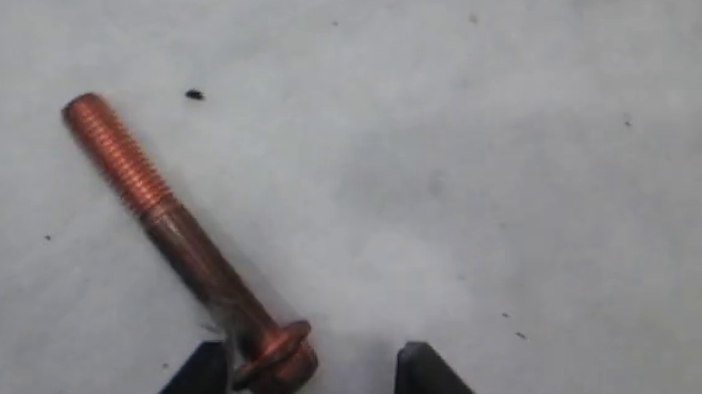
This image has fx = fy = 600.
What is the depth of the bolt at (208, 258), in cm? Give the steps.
Physical span ≈ 7.1 cm
Opposite edges: (114, 111), (294, 392)
Span in pixels = √((294 - 114)² + (392 - 111)²) = 334 px
Distance = focal length × physical span / span in pixels = 600 × 7.1 / 334 = 12.8 cm
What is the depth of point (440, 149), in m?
0.134
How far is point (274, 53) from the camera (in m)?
0.129
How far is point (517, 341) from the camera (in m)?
0.142
